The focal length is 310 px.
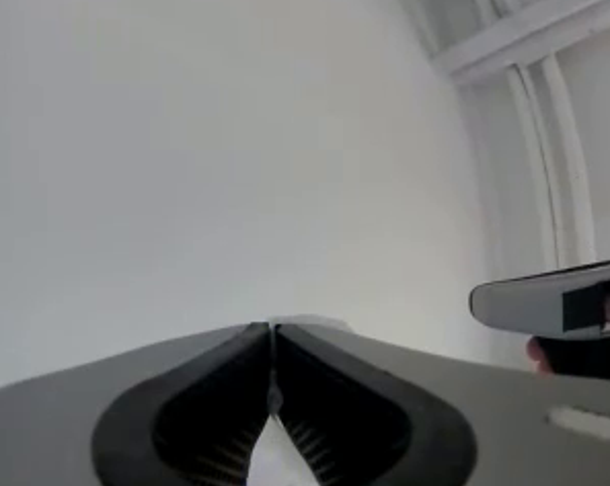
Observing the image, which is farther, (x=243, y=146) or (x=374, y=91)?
(x=374, y=91)

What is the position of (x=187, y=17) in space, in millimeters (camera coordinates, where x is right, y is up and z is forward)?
(-319, 623, 673)

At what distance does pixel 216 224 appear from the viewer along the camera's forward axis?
73.1 cm

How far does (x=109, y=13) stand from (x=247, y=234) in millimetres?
690

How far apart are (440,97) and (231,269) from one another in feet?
4.520

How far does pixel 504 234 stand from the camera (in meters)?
1.727

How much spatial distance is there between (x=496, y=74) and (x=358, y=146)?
119.7cm

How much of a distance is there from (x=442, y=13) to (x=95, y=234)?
2.239 m

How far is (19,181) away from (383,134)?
114.1 cm

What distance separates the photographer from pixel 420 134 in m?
1.278

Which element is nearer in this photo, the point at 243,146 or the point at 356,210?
the point at 243,146

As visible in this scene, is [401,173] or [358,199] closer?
[358,199]

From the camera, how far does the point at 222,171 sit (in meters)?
0.741

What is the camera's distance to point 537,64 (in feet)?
4.326

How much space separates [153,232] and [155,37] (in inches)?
20.09

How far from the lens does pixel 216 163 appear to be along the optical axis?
0.732m

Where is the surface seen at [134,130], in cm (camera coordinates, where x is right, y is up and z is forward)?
(-39.1, 25.0, 60.9)

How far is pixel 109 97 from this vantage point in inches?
22.45

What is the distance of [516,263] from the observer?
1688 mm

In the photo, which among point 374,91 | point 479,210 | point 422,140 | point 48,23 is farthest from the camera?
point 479,210

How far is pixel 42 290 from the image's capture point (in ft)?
1.643

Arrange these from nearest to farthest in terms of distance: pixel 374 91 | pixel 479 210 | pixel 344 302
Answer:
1. pixel 344 302
2. pixel 374 91
3. pixel 479 210

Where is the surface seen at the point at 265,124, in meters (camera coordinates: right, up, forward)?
(-0.106, 0.333, 0.819)
